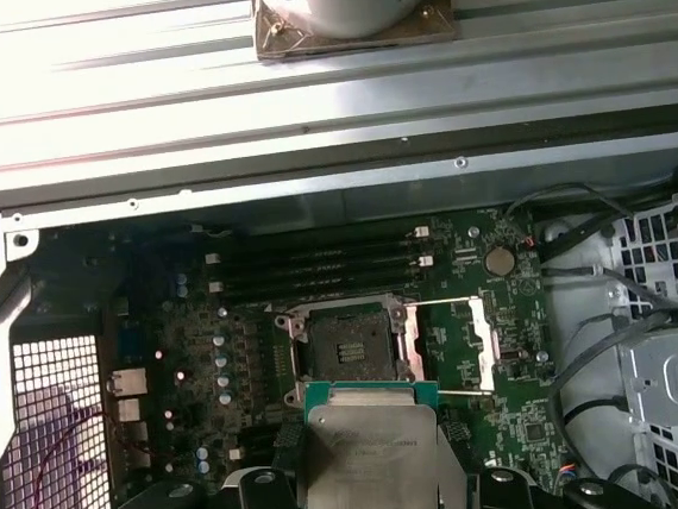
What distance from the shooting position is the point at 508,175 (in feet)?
0.835

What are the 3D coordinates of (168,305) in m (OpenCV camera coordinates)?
(-0.123, 0.037, 0.342)

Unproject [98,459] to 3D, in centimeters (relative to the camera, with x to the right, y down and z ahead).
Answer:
(-15.1, 12.8, 29.2)

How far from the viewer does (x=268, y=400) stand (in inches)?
13.15

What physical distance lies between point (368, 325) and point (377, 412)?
0.178 meters

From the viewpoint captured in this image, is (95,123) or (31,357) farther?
(95,123)

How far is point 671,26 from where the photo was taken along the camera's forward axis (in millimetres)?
370

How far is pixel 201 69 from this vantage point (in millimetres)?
388

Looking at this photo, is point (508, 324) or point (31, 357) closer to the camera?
point (31, 357)

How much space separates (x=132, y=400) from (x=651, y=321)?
32.3 centimetres

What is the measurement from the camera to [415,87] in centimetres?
37.6

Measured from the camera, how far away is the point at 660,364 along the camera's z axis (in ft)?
0.821

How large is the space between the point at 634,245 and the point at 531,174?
0.127m

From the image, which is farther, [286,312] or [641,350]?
[286,312]

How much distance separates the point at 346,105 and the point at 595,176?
19.0 cm

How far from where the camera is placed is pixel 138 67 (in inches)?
15.39

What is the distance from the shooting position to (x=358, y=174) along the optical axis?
0.640 ft
